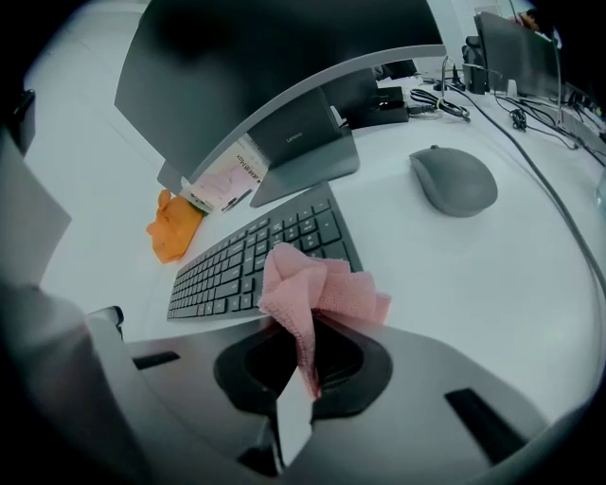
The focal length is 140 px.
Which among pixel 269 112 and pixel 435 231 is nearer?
pixel 435 231

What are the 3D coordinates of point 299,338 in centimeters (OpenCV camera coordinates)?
(-0.4, 6.1, 8.0)

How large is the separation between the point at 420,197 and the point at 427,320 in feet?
0.36

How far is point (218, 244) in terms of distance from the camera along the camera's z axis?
22.7 cm

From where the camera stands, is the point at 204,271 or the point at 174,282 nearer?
the point at 204,271

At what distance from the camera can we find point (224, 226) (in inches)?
12.19

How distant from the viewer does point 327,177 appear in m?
0.20

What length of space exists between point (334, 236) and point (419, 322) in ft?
0.29

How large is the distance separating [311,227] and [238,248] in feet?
0.36

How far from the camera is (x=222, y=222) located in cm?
33.4

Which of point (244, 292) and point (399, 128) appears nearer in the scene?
point (244, 292)

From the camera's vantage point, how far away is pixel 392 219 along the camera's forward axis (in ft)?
0.39

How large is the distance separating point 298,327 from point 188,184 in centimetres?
50.0

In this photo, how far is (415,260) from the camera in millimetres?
94

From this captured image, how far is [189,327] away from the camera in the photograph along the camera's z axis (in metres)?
0.18

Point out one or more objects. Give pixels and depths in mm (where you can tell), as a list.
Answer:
- pink cloth (317,290): 94 mm
- grey mouse (455,183)
- keyboard (261,255): 153 mm

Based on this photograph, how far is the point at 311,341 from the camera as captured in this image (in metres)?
0.08

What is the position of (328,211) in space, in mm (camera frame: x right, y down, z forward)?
(21, -30, 137)
